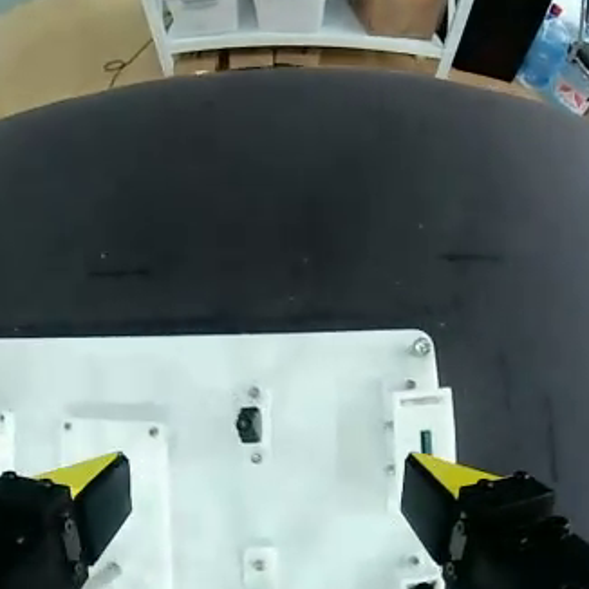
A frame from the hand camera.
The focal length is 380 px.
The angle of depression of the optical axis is 69°.
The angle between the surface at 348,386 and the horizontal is 1°.
